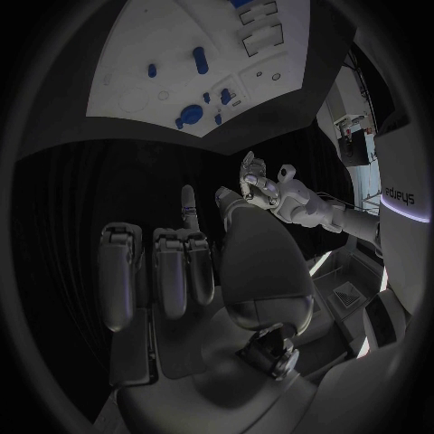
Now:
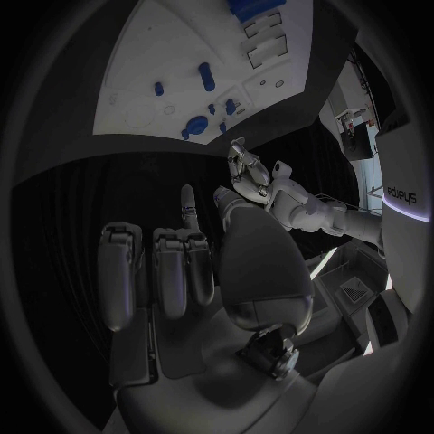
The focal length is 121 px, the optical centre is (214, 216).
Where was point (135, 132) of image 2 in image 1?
[128, 116]
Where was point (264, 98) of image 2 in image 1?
[261, 91]
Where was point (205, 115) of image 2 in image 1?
[200, 104]
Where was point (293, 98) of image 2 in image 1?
[290, 94]
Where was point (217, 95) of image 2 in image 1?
[212, 83]
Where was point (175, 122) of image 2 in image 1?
[169, 109]
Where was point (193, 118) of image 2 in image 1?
[187, 107]
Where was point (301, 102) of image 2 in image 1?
[299, 100]
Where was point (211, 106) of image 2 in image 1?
[206, 94]
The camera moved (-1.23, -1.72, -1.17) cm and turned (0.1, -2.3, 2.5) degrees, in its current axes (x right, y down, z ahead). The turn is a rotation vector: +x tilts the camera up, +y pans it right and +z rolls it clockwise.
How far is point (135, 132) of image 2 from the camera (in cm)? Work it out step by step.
Same point in image 1: (128, 116)
Lens distortion: too large to triangulate
Estimated depth: about 21.6 cm
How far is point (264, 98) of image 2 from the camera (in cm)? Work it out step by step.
Same point in image 1: (261, 91)
Lens distortion: too large to triangulate
Estimated depth: about 24.9 cm
